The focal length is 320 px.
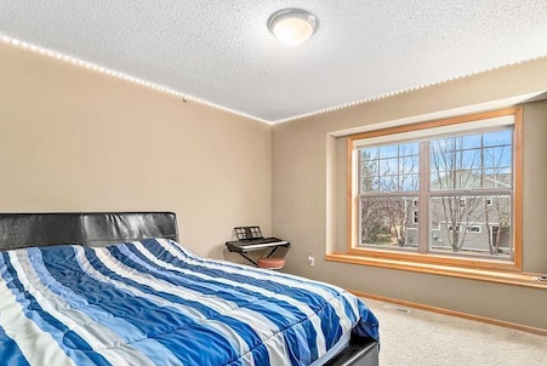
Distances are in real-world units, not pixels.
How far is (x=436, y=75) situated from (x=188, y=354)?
10.6 ft

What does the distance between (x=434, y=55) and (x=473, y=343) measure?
241 centimetres

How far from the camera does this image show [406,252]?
12.3 ft

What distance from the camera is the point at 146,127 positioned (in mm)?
3459

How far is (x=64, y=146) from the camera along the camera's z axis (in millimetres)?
2913

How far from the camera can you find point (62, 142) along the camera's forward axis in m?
2.90

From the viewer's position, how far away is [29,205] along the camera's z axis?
8.84 feet

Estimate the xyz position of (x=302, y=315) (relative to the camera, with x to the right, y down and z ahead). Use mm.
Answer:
(137, 614, 1424)

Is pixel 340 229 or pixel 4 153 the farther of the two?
pixel 340 229

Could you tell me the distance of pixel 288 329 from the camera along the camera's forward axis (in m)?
1.31

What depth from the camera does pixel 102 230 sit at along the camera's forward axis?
2.94 m

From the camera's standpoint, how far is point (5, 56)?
269 centimetres

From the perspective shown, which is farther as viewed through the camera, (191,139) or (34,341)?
(191,139)

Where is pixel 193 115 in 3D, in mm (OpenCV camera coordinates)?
(-929, -778, 3899)

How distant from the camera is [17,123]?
8.85ft

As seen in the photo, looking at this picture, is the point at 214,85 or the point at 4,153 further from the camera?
the point at 214,85

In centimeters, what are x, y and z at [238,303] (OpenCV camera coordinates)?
(-16, 58, 150)

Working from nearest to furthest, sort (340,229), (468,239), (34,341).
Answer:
(34,341) → (468,239) → (340,229)

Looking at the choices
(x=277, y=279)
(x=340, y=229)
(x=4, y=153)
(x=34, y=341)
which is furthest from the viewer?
(x=340, y=229)

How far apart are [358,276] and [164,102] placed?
302 centimetres

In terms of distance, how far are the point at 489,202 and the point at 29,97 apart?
4.39m

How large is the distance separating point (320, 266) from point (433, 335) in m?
1.78

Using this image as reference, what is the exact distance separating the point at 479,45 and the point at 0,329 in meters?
3.41
